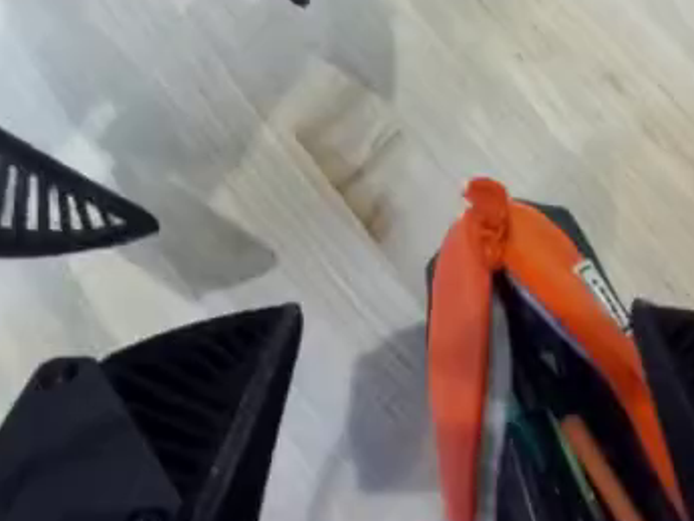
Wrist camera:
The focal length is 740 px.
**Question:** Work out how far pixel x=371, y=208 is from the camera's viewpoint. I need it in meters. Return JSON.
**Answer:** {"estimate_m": 0.378}

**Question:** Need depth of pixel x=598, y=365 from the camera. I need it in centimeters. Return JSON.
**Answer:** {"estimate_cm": 26.1}

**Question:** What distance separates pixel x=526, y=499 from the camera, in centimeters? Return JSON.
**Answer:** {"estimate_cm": 31.7}

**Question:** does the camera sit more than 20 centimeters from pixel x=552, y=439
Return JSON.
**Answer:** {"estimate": true}

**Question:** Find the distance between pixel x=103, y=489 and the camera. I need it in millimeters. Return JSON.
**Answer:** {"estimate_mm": 126}

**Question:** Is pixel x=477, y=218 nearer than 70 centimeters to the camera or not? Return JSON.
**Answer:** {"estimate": true}

